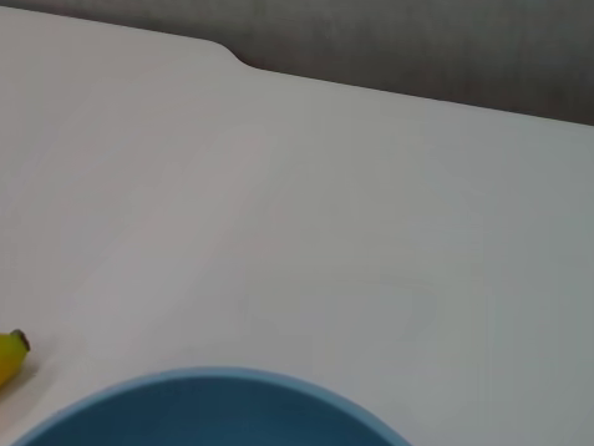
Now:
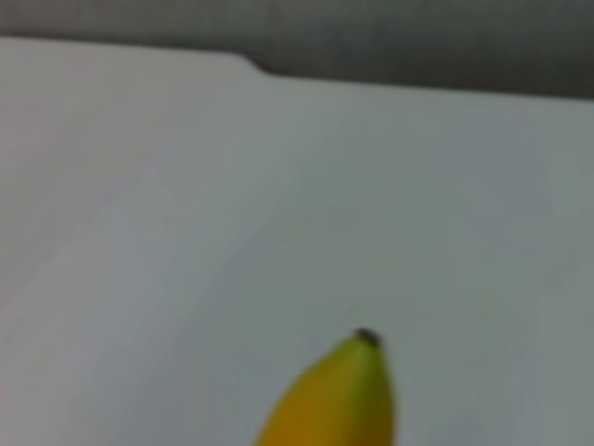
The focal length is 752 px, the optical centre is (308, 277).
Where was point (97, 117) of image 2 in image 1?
[67, 97]
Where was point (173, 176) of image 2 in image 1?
[147, 166]
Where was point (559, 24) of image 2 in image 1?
[545, 44]
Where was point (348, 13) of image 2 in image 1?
[334, 12]
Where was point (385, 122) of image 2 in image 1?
[366, 128]
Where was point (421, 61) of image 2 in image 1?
[404, 68]
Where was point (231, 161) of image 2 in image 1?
[207, 155]
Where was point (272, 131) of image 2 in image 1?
[250, 127]
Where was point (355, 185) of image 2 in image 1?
[334, 190]
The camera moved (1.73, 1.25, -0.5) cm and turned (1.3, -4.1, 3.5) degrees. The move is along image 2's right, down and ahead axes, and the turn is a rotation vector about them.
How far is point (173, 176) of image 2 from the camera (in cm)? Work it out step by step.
Same point in image 1: (147, 166)
Lens distortion: small
Corrected for the turn = (147, 166) rotated by (-1.3, 4.1, -3.5) degrees = (197, 193)
Shift in x = 197 - 173 = 24 px
Pixels from centre = 197 - 308 = -111 px
Depth = (focal length · move right - pixels from centre · move ahead) / shift = (752 · 1.73 - (-111) · (-0.5)) / 24 = (1300.96 - 55.5) / 24 = 1245.46 / 24 = 51.9 cm
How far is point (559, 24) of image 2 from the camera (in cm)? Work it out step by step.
Same point in image 1: (545, 44)
Lens distortion: small
Corrected for the turn = (545, 44) rotated by (-1.3, 4.1, -3.5) degrees = (589, 41)
Shift in x = 589 - 559 = 30 px
Pixels from centre = 589 - 308 = 281 px
Depth = (focal length · move right - pixels from centre · move ahead) / shift = (752 · 1.73 - 281 · (-0.5)) / 30 = (1300.96 - (-140.5)) / 30 = 1441.46 / 30 = 48.0 cm
